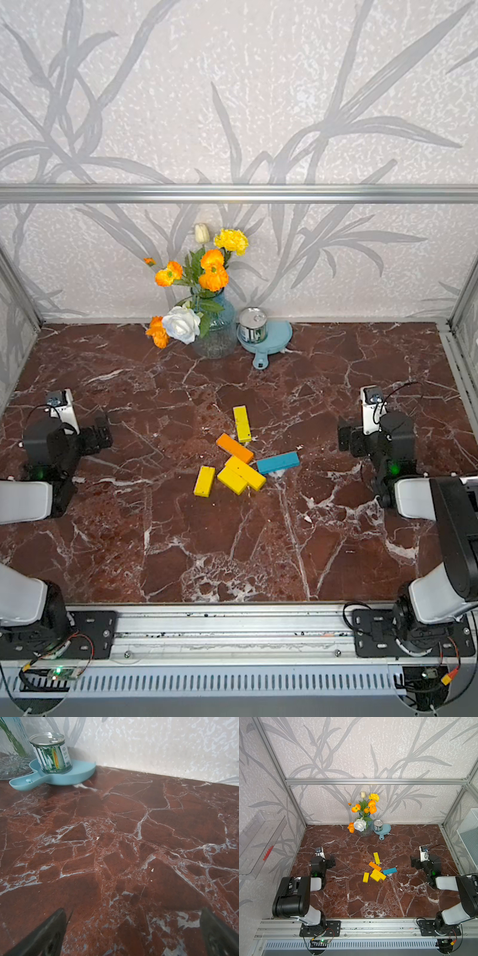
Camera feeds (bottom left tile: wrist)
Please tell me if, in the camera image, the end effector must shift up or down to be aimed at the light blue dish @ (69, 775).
up

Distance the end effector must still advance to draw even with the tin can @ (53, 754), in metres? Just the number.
0.285

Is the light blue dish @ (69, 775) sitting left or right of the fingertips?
left

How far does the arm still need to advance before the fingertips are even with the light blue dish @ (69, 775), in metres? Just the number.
0.259

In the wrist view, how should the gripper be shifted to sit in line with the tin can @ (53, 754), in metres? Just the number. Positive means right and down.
[-0.181, -0.107]

